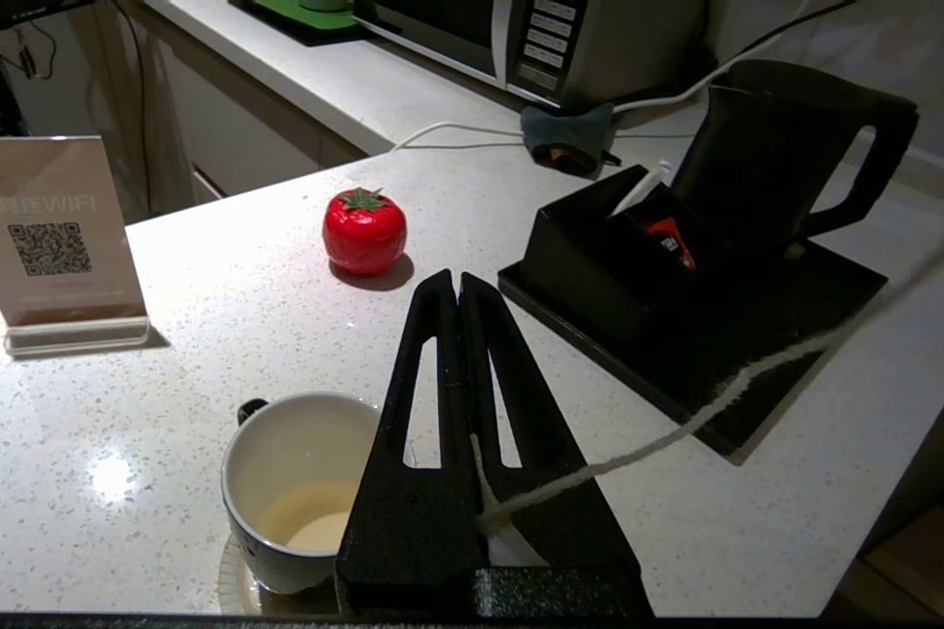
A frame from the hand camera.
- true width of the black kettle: 18 cm
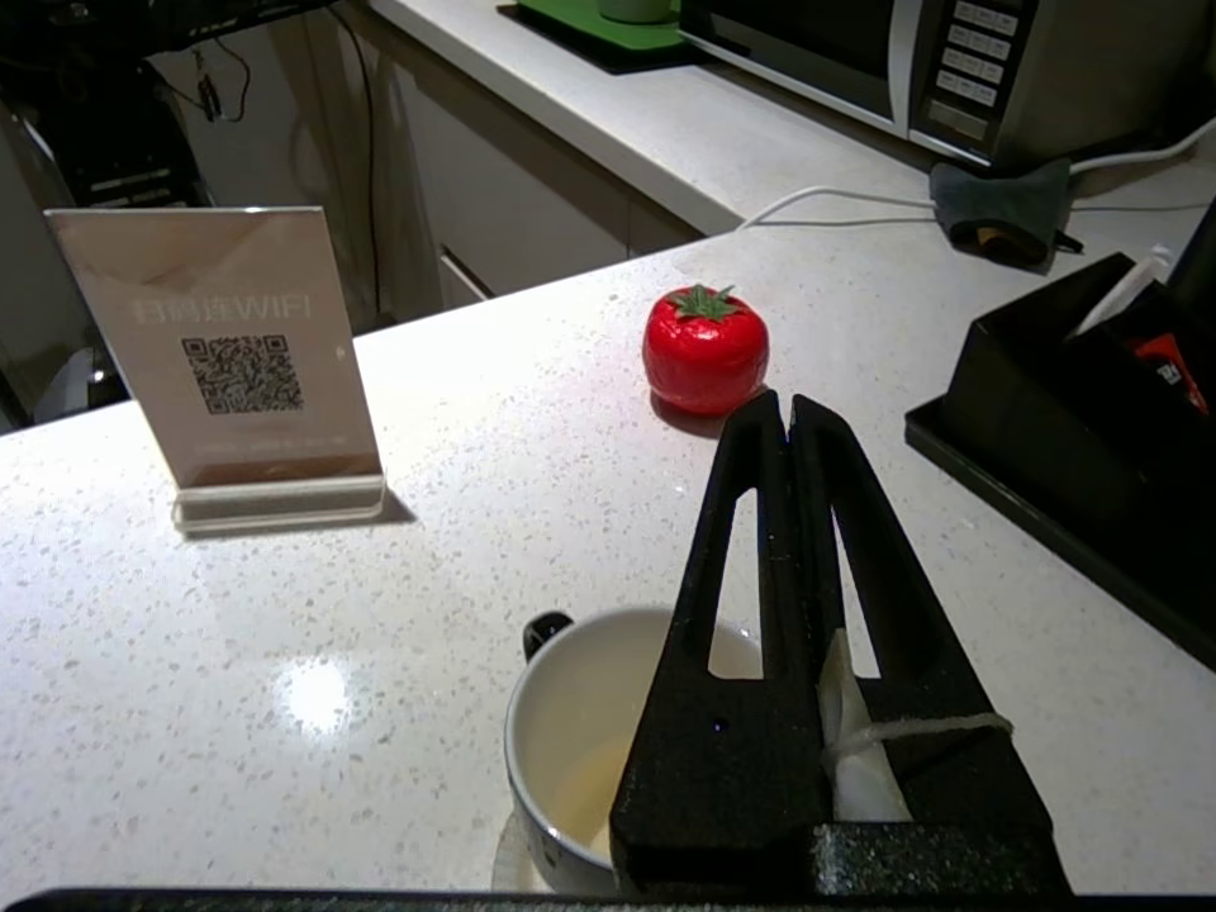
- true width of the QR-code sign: 4 cm
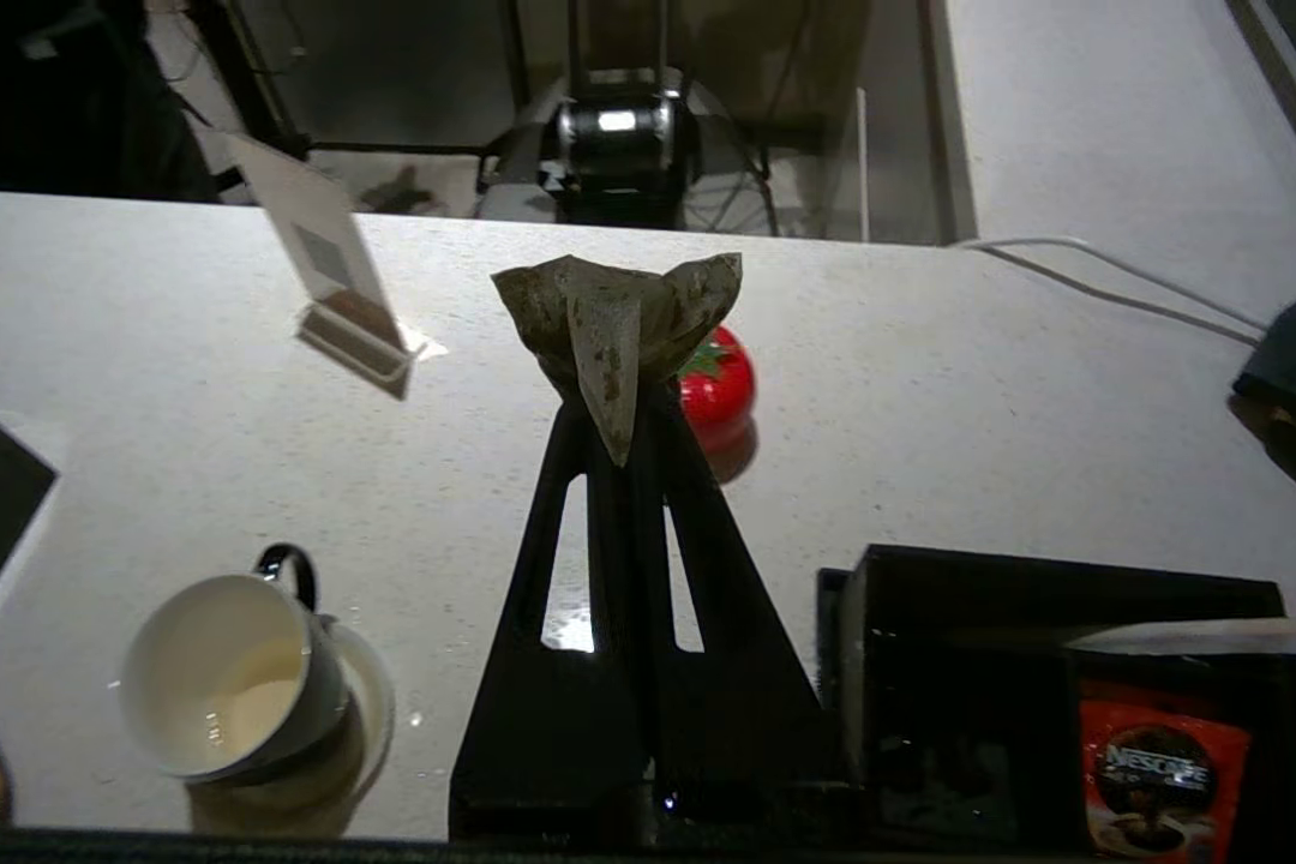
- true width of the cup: 9 cm
